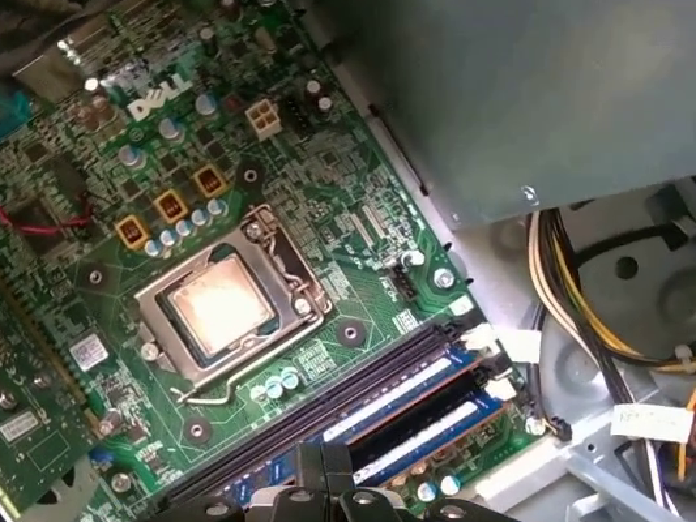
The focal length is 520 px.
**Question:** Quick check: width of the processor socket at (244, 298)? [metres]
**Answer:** approximately 0.068 metres

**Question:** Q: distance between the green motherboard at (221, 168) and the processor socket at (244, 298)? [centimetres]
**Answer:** approximately 5.3 centimetres

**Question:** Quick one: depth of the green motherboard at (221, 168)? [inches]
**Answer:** approximately 8.1 inches

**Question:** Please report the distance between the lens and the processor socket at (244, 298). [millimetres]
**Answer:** approximately 205 millimetres

